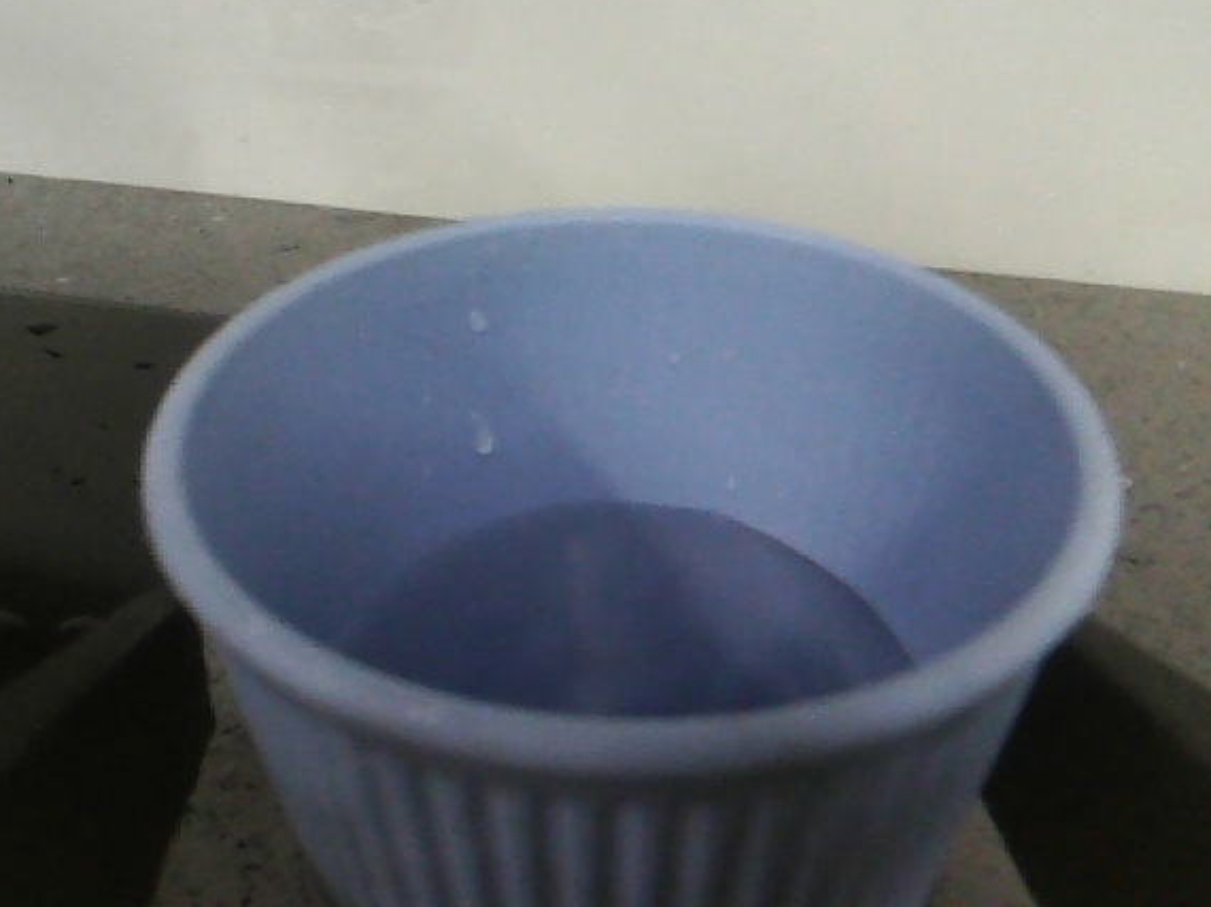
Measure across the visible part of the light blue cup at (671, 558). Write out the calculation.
Actual size ≈ 7.6 cm
Opposite edges: (160, 558), (1107, 558)
Size in pixels = 1107 - 160 = 947 px
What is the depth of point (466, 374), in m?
0.12
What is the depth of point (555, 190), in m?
0.38
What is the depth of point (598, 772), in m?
0.06
